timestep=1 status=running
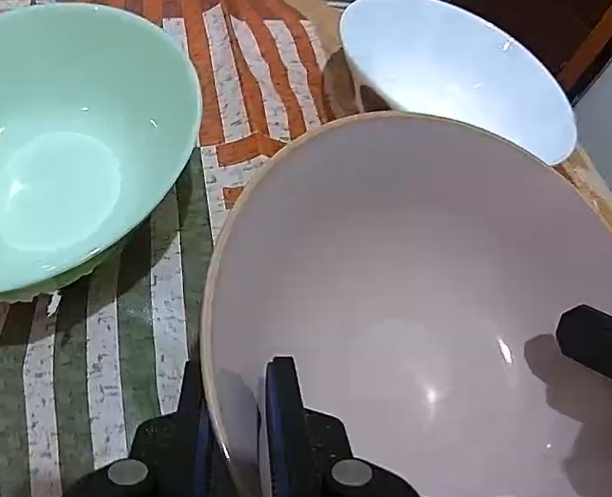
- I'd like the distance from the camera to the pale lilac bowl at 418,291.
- Approx. 0.179 meters.
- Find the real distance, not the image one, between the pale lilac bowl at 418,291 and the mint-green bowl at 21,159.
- Approx. 0.176 meters.
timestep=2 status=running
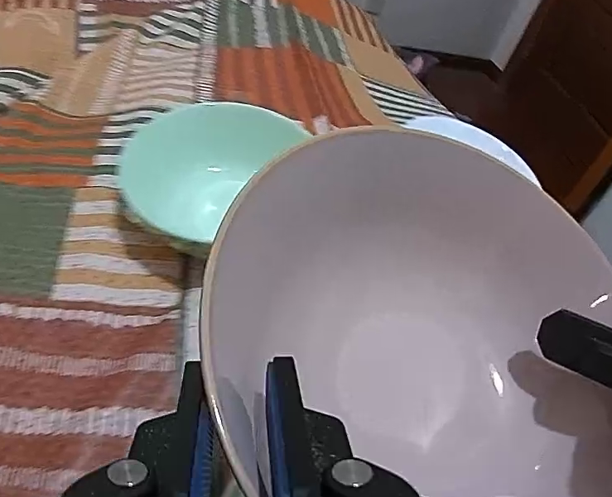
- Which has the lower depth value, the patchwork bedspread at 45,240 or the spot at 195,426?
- The spot at 195,426.
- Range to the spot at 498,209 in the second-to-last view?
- Approx. 0.177 meters.
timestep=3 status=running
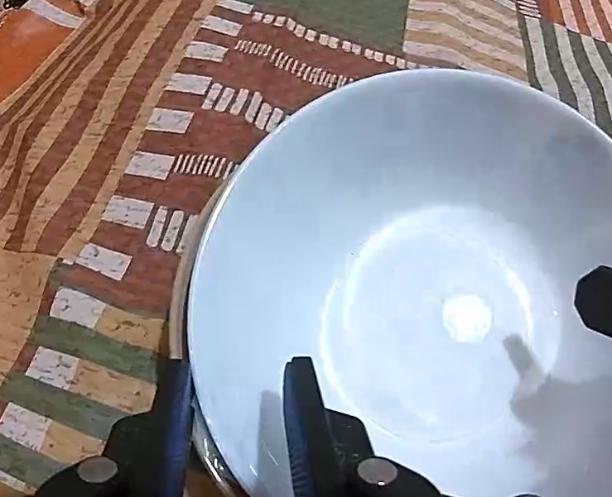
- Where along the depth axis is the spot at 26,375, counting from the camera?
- Approx. 0.155 meters.
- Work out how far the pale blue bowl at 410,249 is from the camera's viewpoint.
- Approx. 0.168 meters.
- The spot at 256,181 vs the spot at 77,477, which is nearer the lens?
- The spot at 77,477.
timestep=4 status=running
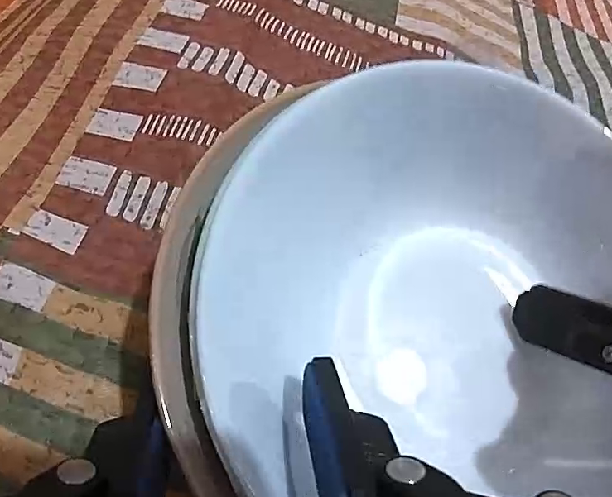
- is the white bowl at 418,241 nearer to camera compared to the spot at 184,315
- Nope.
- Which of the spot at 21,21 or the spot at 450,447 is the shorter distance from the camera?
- The spot at 450,447.
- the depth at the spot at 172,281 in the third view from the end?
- Approx. 0.326 meters.
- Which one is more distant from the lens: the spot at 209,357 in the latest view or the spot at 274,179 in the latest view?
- The spot at 274,179 in the latest view.
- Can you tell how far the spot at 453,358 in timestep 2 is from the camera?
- Approx. 0.181 meters.
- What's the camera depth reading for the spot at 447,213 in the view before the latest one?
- Approx. 0.170 meters.
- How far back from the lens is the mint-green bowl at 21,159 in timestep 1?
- Approx. 0.199 meters.
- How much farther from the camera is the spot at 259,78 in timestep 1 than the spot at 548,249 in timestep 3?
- 0.087 meters.
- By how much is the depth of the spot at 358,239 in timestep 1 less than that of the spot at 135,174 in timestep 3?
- 0.036 meters.
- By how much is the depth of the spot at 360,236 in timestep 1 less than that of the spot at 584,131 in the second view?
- 1.714 meters.
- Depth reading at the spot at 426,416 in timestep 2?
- Approx. 0.168 meters.
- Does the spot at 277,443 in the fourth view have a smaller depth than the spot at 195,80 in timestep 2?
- Yep.
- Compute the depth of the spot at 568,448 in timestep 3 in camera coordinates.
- Approx. 0.139 meters.
